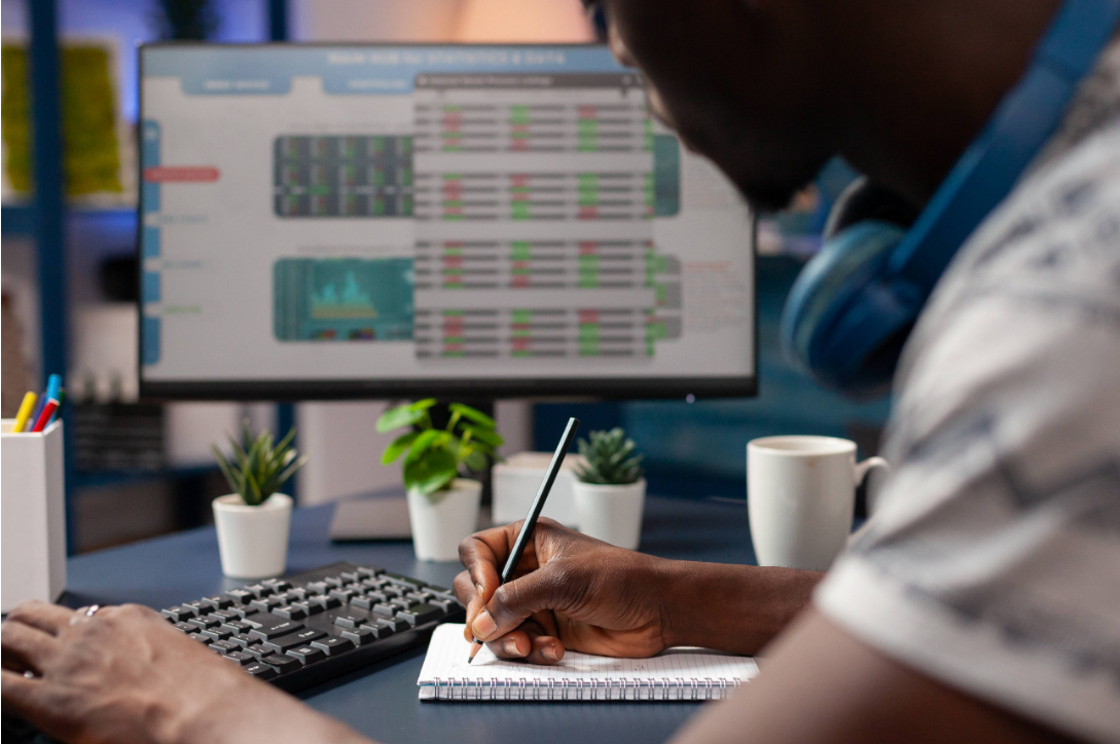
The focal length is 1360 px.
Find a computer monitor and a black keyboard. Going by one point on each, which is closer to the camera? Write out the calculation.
Computer monitor: pixel (430, 227), depth ≈ 124.7 cm
Black keyboard: pixel (317, 621), depth ≈ 89.6 cm
Comparison: 89.6 < 124.7
Closer to the camera: black keyboard
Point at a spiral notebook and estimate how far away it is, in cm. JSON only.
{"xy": [578, 673], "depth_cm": 84.1}
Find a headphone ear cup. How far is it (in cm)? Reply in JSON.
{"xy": [833, 295], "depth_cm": 69.5}
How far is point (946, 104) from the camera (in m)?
0.61
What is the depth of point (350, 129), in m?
1.24
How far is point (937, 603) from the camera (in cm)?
51.4
